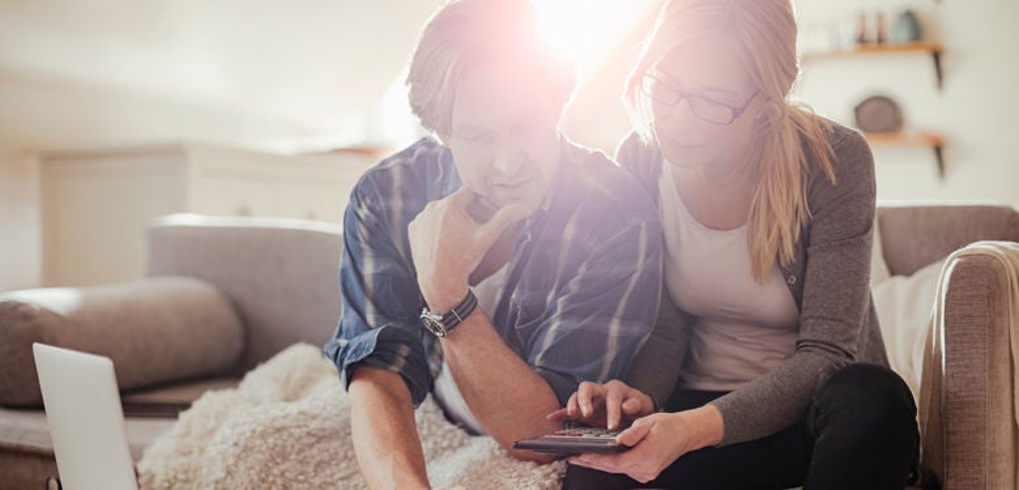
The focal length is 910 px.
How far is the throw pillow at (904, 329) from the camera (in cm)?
155.6
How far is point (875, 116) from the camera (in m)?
3.93
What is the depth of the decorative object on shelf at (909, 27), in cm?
382.6
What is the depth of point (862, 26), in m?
3.92
